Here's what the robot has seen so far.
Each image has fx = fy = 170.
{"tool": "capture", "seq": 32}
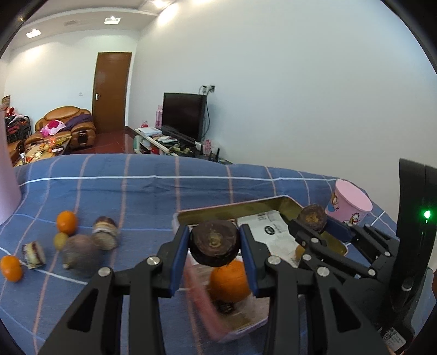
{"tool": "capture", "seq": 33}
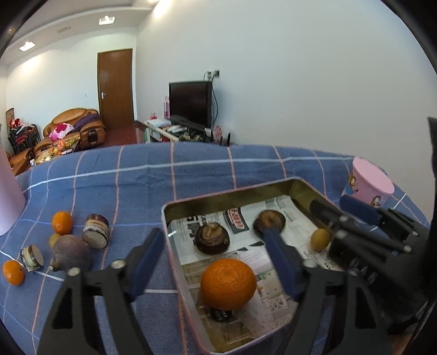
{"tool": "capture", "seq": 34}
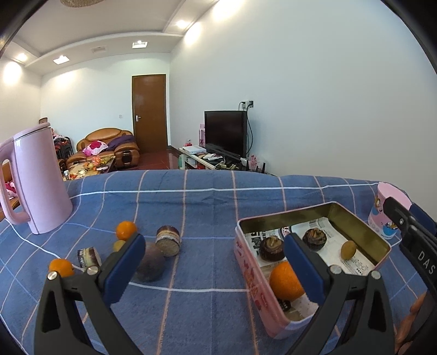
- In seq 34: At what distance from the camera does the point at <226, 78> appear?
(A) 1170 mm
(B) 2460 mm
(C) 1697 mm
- (C)
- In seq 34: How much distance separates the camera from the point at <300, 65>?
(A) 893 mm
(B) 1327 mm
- (A)
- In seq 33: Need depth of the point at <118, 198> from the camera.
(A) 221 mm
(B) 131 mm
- (A)
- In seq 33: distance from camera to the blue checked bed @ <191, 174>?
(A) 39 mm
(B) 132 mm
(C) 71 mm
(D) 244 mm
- (D)
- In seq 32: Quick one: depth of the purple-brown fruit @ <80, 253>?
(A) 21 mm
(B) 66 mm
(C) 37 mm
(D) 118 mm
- (D)
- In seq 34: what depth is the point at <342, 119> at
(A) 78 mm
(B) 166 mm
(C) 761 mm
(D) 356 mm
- (C)
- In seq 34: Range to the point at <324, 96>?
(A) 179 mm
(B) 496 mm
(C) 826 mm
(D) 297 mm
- (C)
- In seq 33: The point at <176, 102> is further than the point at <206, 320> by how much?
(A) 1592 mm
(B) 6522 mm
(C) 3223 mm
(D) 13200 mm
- (A)
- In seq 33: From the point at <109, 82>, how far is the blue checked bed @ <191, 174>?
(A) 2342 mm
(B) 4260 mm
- (B)
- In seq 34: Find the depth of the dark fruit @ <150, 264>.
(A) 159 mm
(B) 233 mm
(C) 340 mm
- (A)
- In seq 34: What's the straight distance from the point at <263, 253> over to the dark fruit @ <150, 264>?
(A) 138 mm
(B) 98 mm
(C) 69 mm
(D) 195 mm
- (A)
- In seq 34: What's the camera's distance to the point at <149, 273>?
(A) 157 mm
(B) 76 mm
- (A)
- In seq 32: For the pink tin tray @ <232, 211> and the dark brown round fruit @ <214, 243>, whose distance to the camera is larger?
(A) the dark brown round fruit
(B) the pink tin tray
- (B)
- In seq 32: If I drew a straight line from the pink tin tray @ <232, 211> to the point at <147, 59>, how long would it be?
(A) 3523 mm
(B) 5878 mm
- (A)
